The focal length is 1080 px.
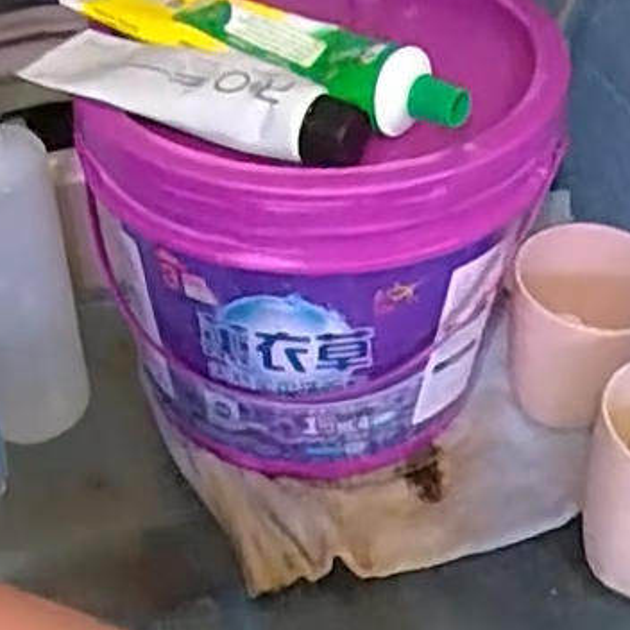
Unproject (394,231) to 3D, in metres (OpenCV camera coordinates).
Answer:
(0.032, -0.034, 0.439)

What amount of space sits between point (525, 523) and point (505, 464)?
4.4 cm

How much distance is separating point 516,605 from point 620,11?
35.3 centimetres

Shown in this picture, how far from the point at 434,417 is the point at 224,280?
0.560 feet

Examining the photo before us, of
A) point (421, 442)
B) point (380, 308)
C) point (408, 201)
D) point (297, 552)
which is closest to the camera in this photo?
point (408, 201)

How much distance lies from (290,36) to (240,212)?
0.368ft

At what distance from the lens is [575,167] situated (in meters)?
0.733

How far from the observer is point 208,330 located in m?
0.502

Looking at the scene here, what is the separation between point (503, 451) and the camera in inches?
23.24

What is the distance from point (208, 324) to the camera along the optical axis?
1.633ft

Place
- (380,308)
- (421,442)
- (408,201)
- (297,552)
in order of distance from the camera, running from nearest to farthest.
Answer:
(408,201) < (380,308) < (297,552) < (421,442)

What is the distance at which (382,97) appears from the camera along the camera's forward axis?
44.8 centimetres

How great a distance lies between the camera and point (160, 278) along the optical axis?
0.494 m

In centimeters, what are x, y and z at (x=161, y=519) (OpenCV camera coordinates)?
(-8.2, 11.0, 57.2)

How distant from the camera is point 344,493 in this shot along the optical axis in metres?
0.563

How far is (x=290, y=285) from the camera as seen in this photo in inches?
18.21

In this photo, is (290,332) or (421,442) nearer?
(290,332)

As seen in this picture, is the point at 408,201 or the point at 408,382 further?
the point at 408,382

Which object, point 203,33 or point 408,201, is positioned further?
point 203,33

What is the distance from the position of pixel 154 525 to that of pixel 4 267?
16.3 centimetres

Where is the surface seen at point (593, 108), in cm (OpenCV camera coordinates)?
(17.8, -13.3, 70.5)

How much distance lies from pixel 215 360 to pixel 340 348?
0.063m

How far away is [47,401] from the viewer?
1.818 ft
